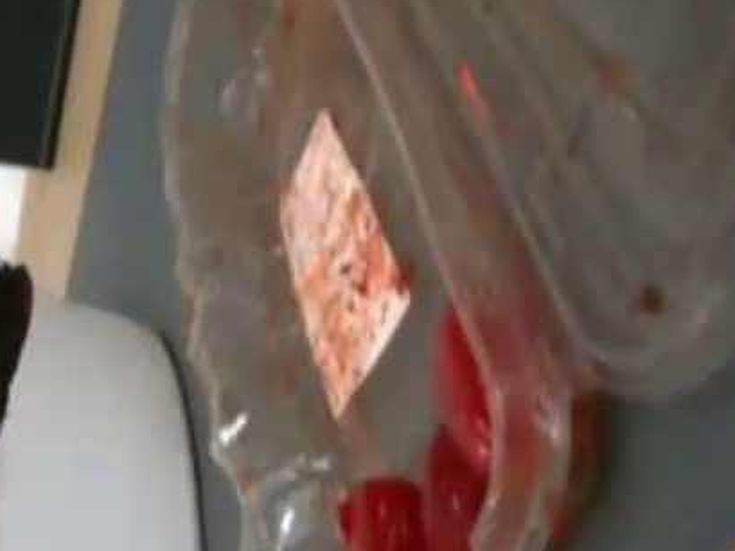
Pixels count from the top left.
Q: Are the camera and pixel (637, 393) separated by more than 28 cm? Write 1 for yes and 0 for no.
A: 0
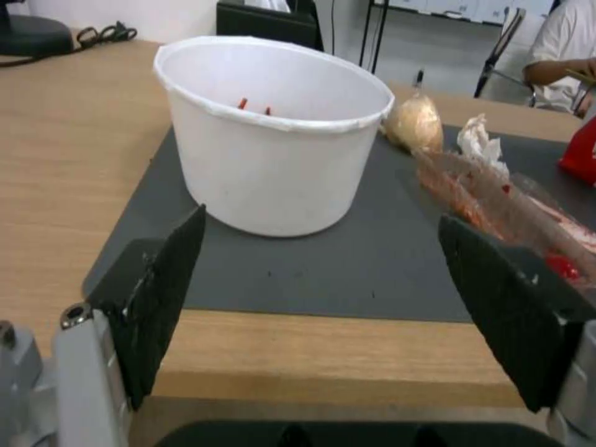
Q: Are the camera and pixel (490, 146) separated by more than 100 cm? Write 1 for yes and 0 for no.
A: 0
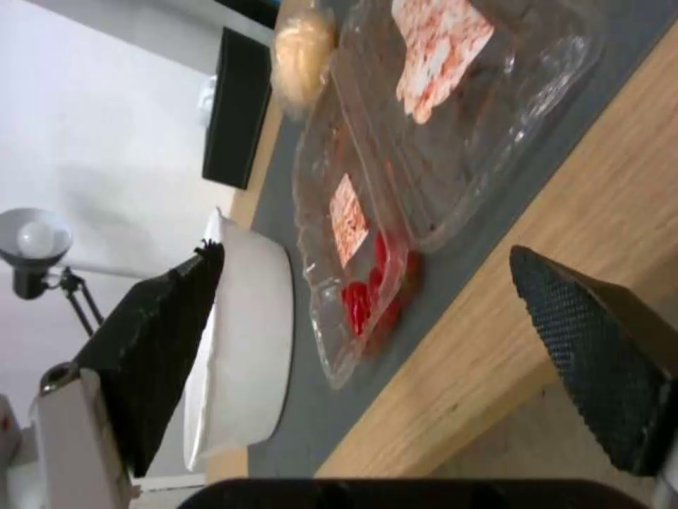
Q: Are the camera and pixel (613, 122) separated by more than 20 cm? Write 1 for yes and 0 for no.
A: 0
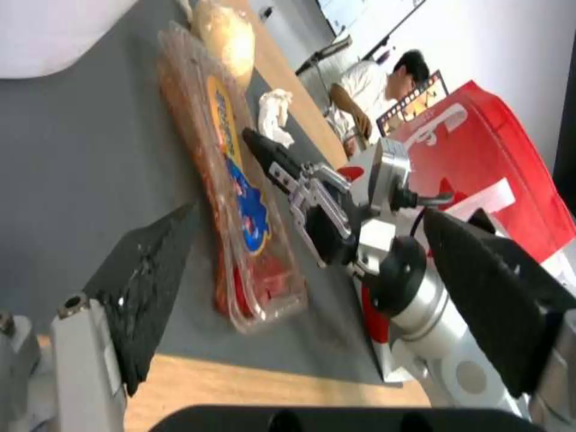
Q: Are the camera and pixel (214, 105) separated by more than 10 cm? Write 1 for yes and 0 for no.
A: 1
